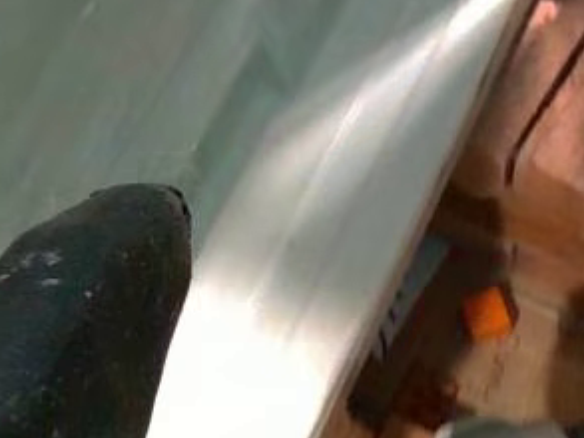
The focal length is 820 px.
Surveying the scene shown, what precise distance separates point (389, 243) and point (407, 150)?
0.154ft

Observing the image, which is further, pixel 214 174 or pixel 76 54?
pixel 214 174

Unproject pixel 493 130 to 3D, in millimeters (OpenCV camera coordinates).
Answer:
(109, -49, 435)

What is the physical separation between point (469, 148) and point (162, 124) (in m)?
0.181

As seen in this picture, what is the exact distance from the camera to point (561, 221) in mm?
458

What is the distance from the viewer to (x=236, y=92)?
1.239ft

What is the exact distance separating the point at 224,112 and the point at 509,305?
301 millimetres

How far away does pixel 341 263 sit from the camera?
360mm

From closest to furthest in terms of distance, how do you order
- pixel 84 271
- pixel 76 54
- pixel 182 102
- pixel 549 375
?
pixel 84 271, pixel 76 54, pixel 182 102, pixel 549 375

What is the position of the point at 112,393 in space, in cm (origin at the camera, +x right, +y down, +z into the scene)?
(-1.6, 1.6, 7.8)

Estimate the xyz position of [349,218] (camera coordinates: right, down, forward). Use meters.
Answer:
(0.026, -0.001, 0.368)

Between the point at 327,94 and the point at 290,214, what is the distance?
0.064 m

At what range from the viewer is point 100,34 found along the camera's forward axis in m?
0.296

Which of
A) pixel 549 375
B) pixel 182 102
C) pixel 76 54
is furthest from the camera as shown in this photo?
pixel 549 375

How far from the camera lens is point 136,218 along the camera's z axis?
8.9 cm

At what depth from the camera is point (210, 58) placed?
13.95 inches

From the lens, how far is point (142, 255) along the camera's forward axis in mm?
86

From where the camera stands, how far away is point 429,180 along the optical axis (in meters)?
0.370

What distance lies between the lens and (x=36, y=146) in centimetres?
29.2

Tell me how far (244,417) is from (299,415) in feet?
0.074

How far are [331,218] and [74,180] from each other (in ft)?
0.374

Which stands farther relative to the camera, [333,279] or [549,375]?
[549,375]
